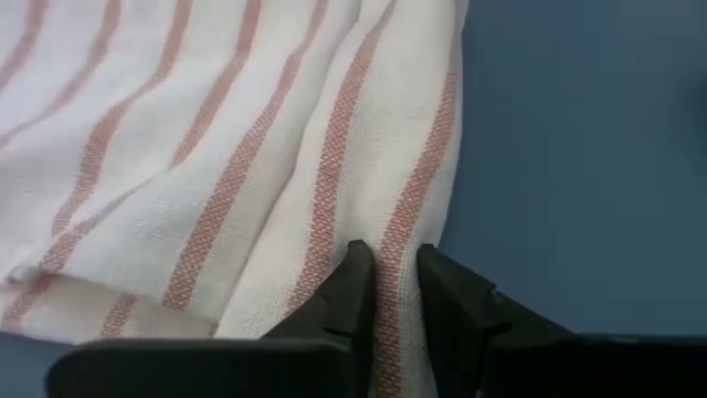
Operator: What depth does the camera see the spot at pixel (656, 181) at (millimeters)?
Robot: about 137 mm
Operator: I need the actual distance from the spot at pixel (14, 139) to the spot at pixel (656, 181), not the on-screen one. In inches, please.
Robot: about 9.9 in
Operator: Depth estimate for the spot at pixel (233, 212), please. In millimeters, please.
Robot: about 117 mm
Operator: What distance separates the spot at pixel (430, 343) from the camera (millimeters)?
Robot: about 89 mm
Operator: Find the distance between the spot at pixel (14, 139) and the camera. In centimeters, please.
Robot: about 13.8 cm
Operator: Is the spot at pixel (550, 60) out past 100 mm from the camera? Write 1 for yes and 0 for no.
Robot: 1
